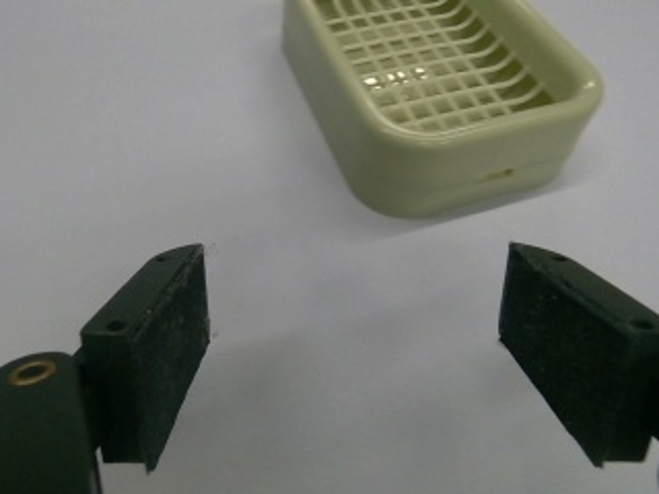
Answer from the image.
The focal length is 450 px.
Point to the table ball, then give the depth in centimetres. I don't see any table ball in this image.
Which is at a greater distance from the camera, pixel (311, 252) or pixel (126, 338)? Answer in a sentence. I think pixel (311, 252).
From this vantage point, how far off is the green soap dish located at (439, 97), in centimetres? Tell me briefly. Close to 16.6cm.
